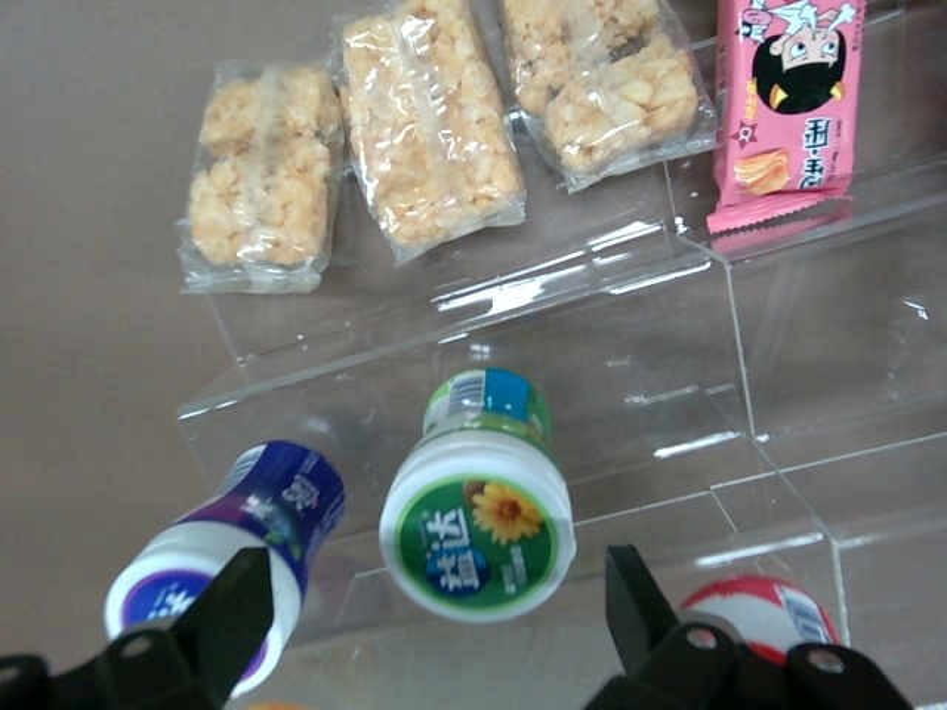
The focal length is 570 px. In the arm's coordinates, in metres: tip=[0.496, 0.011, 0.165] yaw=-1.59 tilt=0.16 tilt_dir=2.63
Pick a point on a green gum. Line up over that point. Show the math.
Green gum: at (477, 518)
Where the gripper would land: (446, 541)
Gap right in the image ~ 0.009 m
Gap up in the image ~ 0.007 m
Image right, in the arm's axes = (cos(yaw), sin(yaw)) = (cos(-1.59), sin(-1.59)) = (-0.019, -1.000)
Image up, in the arm's axes = (-sin(yaw), cos(yaw)) = (1.000, -0.019)
Move = gap right * image right + gap up * image up = 0.009 * (-0.019, -1.000) + 0.007 * (1.000, -0.019) = (0.007, -0.009) m
Target = tip + move = (0.496, 0.011) + (0.007, -0.009) = (0.503, 0.002) m
Distance to move = sqrt(0.007**2 + (-0.009)**2) = 0.011 m
Already lined up (within 0.02 m)? 0.011 < 0.02, so yes
